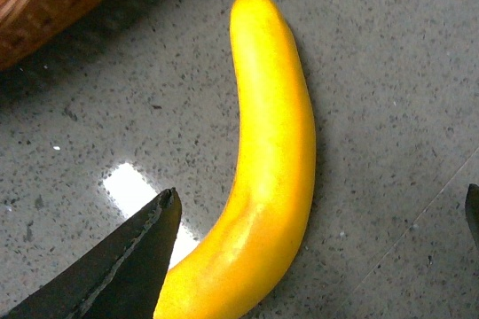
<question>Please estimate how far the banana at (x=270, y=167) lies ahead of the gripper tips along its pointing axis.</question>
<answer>That'd be 5.3 cm.</answer>
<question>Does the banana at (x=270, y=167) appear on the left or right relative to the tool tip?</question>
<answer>Confirmed: left.</answer>
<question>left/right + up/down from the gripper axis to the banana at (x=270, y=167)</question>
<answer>The gripper should go 1.4 cm left and 3.1 cm down.</answer>
